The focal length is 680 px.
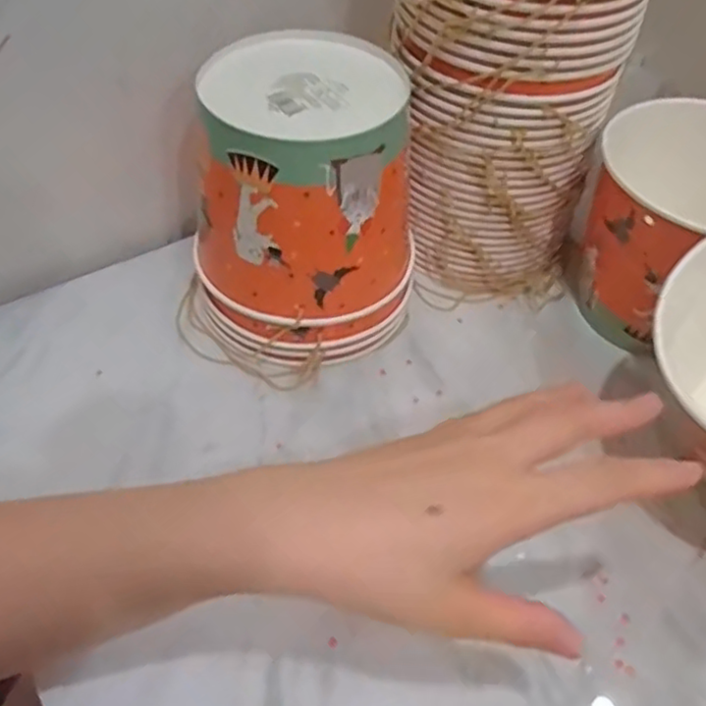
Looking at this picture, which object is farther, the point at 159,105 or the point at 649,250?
the point at 159,105

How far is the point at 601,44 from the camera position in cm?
42.0

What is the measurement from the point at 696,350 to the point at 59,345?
0.450 metres

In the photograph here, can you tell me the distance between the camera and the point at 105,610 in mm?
288

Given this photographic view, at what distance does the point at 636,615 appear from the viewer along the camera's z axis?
0.399m

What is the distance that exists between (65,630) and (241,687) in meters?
0.109

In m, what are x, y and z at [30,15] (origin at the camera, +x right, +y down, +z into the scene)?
(-0.195, -0.204, 0.413)

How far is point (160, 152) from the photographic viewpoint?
1.719 feet

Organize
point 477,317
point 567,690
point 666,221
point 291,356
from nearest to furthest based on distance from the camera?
point 567,690
point 666,221
point 291,356
point 477,317

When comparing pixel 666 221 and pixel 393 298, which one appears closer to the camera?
pixel 666 221

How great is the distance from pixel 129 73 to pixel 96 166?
3.03 inches

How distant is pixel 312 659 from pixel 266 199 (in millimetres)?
262

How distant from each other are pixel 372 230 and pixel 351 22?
0.214 meters

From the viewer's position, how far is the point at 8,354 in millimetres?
494

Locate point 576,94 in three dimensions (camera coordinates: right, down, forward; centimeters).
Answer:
(14.5, -16.8, 43.8)

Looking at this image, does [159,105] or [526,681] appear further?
[159,105]

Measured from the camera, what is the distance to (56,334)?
51.2 centimetres

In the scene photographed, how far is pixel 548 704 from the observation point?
0.365m

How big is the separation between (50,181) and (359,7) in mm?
273

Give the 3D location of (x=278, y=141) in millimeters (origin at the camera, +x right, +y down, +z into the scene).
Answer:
(-41, -117, 377)

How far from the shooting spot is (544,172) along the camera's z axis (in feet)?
1.557

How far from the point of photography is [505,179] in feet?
1.544

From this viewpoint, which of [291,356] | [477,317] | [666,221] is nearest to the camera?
[666,221]
